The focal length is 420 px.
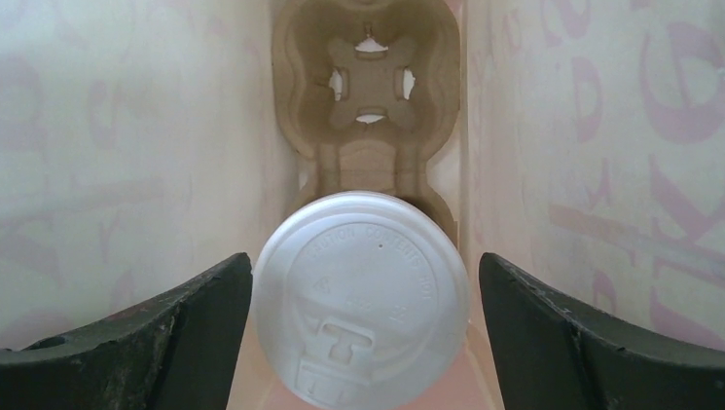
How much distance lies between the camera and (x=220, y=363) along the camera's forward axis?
11.8cm

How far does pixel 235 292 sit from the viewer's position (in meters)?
0.13

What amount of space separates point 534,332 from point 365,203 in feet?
0.21

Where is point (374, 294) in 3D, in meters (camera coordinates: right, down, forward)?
(0.004, 0.030, 0.141)

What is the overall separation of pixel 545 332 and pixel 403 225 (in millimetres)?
57

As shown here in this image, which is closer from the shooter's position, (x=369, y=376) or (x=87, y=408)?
(x=87, y=408)

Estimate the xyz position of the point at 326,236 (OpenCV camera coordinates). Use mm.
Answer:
(-12, 10, 139)

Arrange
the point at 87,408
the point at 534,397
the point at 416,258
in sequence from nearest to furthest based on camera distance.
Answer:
the point at 87,408, the point at 534,397, the point at 416,258

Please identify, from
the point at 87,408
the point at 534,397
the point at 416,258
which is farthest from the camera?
the point at 416,258

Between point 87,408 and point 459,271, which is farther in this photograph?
point 459,271

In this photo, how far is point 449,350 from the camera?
0.14 metres

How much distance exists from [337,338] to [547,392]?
71mm

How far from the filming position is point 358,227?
138 millimetres

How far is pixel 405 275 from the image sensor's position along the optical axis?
5.50 inches

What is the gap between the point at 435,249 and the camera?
0.455 feet

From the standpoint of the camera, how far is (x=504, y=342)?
0.399 ft

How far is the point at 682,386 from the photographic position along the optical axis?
2.04 inches

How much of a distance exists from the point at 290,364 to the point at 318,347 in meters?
0.01

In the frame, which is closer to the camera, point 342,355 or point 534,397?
point 534,397

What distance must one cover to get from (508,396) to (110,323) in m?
0.10

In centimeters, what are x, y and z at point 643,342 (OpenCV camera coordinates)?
(5.1, 2.5, 7.4)

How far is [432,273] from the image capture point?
13.9 centimetres

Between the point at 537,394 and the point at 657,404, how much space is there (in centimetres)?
4.4
